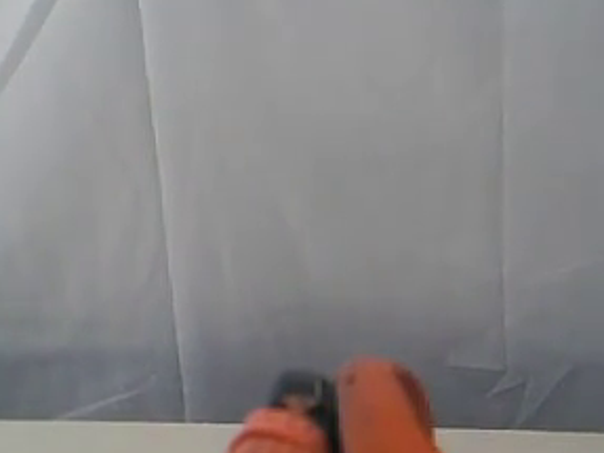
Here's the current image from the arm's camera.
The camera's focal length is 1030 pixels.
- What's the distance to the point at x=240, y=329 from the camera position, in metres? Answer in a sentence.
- Along the camera's viewing axis, the point at x=240, y=329 is 0.791 metres out.
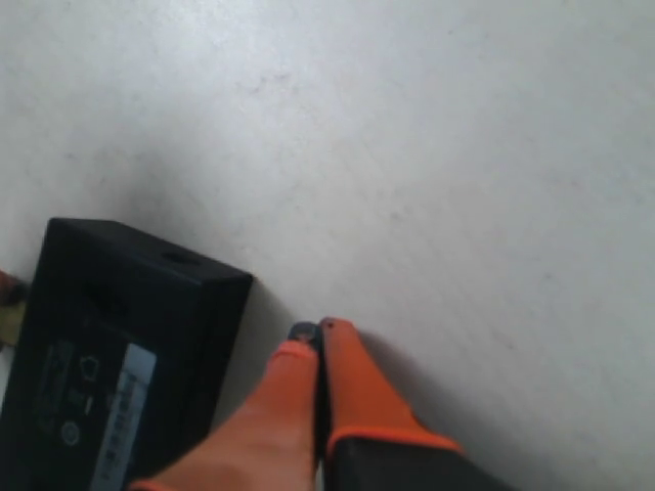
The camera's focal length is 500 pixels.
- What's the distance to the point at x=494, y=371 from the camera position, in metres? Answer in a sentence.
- Along the camera's viewing axis, the point at x=494, y=371 is 0.111 metres out.
